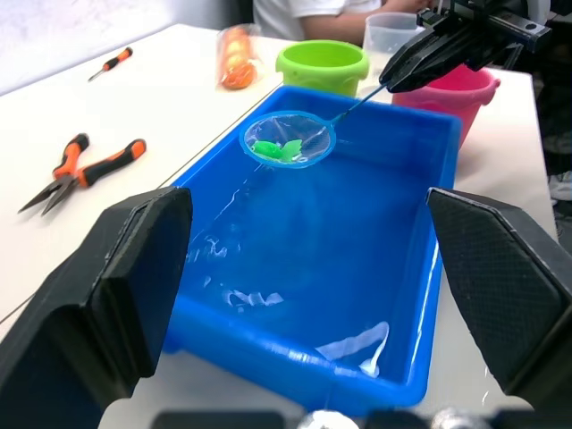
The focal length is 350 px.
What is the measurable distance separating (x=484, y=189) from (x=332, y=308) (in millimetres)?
238

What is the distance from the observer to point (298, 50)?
46.0cm

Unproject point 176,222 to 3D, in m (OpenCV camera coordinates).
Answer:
(-0.025, 0.002, 0.082)

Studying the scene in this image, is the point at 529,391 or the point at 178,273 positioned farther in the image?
the point at 178,273

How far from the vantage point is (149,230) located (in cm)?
6.5

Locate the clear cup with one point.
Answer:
(386,31)

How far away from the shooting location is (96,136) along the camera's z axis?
1.470 feet

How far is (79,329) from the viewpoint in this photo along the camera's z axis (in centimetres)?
5.6

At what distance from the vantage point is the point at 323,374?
0.158 meters

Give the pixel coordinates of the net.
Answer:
(290,138)

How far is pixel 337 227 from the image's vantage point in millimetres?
301

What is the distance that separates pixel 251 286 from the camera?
25.6 centimetres

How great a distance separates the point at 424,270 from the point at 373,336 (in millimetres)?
61

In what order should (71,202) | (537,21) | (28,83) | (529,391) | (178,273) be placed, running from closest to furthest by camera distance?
(529,391)
(178,273)
(537,21)
(71,202)
(28,83)

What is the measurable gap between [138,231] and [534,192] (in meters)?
0.422

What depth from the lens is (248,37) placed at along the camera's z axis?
66.3cm

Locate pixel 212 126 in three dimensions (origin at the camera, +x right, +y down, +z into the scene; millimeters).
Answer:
(-98, -115, 470)

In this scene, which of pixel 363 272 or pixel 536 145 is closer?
pixel 363 272
